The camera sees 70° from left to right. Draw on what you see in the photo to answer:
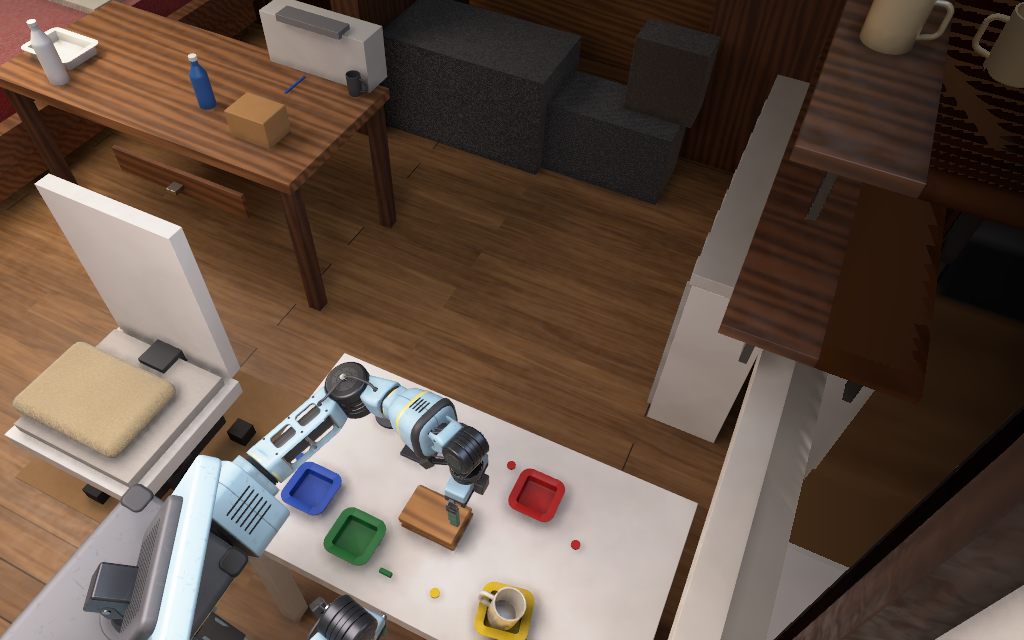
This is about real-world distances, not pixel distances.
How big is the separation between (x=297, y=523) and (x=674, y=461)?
154.7 centimetres

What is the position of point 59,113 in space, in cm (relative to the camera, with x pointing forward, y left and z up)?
(359.4, 221.3, 101.0)

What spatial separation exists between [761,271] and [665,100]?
2.148 m

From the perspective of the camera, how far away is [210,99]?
2.912 metres

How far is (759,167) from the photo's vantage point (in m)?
2.611

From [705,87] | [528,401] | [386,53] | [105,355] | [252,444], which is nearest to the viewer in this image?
[105,355]

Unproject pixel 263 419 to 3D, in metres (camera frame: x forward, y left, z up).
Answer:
(2.896, 0.979, -0.392)

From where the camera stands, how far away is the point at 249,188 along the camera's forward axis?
3.768 metres

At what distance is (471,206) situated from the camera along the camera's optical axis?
147.64 inches

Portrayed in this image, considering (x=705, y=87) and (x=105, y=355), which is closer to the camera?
(x=105, y=355)

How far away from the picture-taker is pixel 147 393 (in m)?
2.216

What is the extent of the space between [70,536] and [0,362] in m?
0.926

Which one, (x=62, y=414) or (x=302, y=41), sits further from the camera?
(x=302, y=41)

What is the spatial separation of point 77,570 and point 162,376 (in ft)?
3.950

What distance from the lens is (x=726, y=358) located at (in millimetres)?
2467

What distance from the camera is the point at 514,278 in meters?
3.446

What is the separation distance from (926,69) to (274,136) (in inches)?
87.35

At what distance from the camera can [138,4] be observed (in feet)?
12.918

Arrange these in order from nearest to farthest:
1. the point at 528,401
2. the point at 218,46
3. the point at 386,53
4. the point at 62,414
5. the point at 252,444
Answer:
the point at 62,414, the point at 252,444, the point at 528,401, the point at 218,46, the point at 386,53

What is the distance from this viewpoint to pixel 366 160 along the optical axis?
155.41 inches

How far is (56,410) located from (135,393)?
0.218m

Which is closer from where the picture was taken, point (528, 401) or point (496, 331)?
point (528, 401)

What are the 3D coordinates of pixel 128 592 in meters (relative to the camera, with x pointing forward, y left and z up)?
(1.115, 0.582, -0.413)
